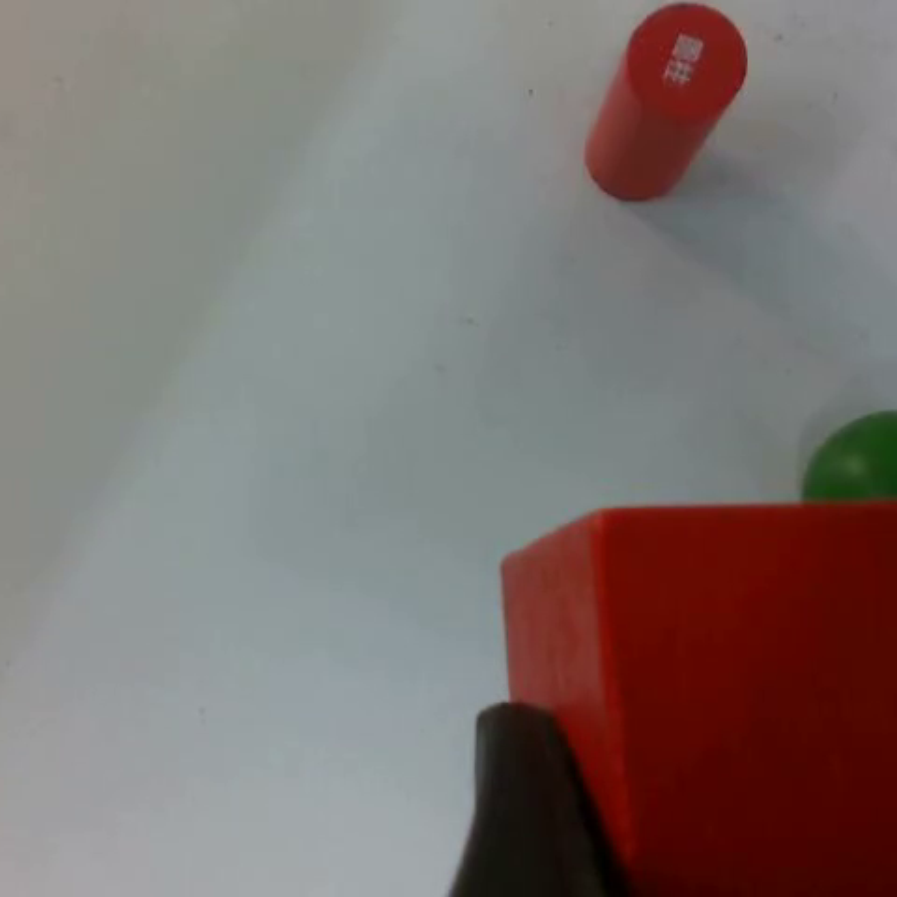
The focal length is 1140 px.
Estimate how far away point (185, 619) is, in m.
0.32
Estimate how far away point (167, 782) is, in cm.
31.8
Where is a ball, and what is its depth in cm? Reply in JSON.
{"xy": [884, 460], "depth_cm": 27.9}
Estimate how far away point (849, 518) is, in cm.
9.8
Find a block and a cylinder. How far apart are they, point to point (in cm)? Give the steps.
Block: at (768, 694), depth ≈ 9.5 cm
Cylinder: at (666, 105), depth ≈ 27.0 cm
Gap across the image ≈ 11.3 cm
Depth gap = 27.0 - 9.5 = 17.5 cm
Total distance = √(gap across the image² + depth gap²) = √(11.3² + 17.5²) = 20.8 cm
